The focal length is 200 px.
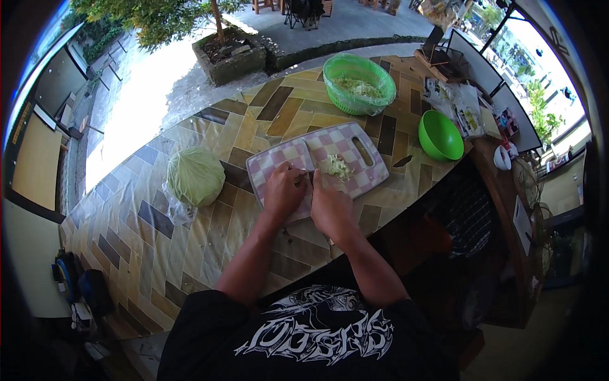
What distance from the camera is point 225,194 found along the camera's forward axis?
48.3 cm

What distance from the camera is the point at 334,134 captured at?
21.69 inches

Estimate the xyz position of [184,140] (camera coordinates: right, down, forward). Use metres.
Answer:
(-0.375, -0.142, 0.528)

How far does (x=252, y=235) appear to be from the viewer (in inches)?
15.58

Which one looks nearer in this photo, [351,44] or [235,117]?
[235,117]

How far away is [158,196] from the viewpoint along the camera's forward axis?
0.464 m

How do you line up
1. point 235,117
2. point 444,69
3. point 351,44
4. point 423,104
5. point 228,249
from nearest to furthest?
point 228,249 < point 235,117 < point 423,104 < point 444,69 < point 351,44

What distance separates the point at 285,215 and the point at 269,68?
239.7 centimetres

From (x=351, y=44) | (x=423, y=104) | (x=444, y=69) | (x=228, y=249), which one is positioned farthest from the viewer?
(x=351, y=44)

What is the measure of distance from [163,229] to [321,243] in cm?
43.4

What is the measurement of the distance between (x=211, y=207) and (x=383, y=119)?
1.965ft

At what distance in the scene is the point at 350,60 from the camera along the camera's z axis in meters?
0.528

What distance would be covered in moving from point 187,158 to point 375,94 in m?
0.559

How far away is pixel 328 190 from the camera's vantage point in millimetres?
390

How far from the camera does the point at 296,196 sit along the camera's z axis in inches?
17.50

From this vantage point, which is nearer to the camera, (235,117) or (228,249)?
(228,249)

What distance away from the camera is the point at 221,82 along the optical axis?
1882 millimetres

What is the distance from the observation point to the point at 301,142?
0.530 metres

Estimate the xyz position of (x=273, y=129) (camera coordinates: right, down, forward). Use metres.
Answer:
(-0.084, -0.162, 0.553)

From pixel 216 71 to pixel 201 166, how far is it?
191.0 cm

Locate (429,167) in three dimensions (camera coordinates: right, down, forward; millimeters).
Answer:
(429, -60, 555)

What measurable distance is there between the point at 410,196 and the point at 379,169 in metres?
0.128

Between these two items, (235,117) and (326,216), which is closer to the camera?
(326,216)
